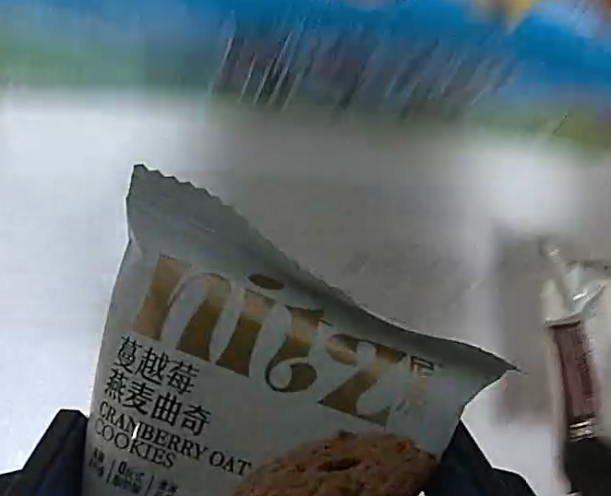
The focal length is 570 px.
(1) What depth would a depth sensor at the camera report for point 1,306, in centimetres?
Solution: 19.6 centimeters.
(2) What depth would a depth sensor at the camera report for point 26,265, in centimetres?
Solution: 20.1 centimeters.
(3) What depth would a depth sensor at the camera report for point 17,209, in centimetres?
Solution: 20.3 centimeters.
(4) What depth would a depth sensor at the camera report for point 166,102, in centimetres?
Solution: 22.5 centimeters.
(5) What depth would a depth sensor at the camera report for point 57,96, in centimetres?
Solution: 21.4 centimeters.
